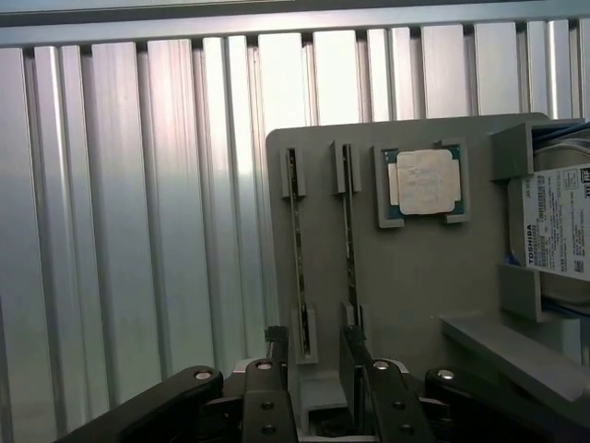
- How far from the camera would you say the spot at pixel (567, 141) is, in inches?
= 7.8
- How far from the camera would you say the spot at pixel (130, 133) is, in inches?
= 10.3
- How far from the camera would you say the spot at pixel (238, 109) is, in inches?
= 10.4
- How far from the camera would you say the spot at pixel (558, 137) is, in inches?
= 8.3
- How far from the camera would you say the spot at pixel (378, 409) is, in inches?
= 3.3
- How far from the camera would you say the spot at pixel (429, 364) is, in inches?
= 10.3
